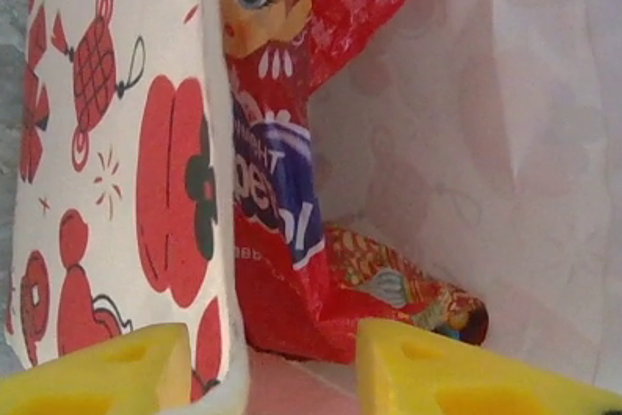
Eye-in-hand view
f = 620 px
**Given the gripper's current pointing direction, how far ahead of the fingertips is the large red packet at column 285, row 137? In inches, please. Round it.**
4 inches.

